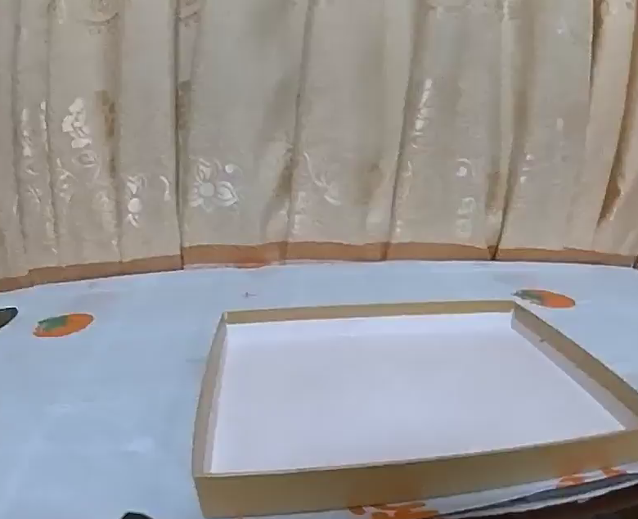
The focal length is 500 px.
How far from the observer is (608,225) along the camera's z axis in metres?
0.807

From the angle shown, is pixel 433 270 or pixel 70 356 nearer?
pixel 70 356

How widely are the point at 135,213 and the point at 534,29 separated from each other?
68.4 centimetres

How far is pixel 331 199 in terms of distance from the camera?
2.501 ft

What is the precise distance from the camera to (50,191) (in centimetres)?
69.1

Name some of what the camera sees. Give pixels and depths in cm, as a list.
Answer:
- light blue tablecloth (56, 437): 31.4 cm
- shallow empty cardboard tray (252, 498): 23.7 cm

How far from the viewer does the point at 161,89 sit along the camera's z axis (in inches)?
26.61

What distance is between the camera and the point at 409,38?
0.718m

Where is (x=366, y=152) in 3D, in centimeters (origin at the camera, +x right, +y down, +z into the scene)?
(7.0, -16.5, 75.6)

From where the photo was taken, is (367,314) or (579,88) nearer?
(367,314)

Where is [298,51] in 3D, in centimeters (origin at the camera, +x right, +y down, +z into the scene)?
(-3.6, -31.4, 70.4)

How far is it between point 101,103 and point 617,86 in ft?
2.688

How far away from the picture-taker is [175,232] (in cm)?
74.6

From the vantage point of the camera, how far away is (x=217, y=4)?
0.646 meters

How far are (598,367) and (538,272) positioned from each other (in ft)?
1.404

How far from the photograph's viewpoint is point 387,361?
429 mm

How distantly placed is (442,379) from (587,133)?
23.23 inches

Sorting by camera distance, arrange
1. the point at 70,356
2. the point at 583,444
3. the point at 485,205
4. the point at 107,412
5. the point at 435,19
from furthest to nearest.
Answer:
the point at 485,205
the point at 435,19
the point at 70,356
the point at 107,412
the point at 583,444
